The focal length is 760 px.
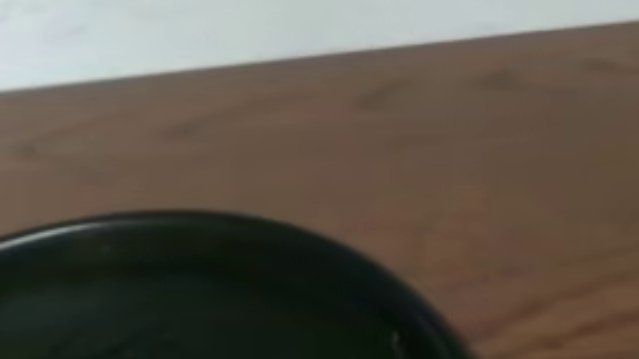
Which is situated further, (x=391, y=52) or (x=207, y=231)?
(x=391, y=52)

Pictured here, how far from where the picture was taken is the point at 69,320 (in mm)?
378

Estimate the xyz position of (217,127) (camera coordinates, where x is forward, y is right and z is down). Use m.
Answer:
(0.533, -0.068, -0.036)

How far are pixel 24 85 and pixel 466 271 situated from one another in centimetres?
42.5

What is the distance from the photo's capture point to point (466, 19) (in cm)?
58.8

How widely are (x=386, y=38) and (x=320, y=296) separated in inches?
11.78

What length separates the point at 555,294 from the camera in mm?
344

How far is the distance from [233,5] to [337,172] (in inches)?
7.78

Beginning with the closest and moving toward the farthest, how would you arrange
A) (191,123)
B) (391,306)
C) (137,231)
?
(391,306), (137,231), (191,123)

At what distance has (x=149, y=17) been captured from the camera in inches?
23.64

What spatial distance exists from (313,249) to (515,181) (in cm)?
12.8

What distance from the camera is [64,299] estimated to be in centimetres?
39.0

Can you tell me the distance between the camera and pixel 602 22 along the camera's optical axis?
0.58m

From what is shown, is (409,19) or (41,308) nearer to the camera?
(41,308)

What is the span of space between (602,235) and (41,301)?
28.0 cm

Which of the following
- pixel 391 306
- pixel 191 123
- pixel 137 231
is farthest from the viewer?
pixel 191 123

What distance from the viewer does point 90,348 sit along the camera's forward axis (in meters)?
0.36

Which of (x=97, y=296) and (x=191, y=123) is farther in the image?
(x=191, y=123)

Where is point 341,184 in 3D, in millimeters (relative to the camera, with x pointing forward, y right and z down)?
(452, 14, 2)

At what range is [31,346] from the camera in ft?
1.20

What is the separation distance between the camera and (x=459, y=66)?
1.843 feet

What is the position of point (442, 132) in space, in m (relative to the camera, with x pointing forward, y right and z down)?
(0.485, 0.080, -0.030)

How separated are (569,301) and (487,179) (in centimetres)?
11.0
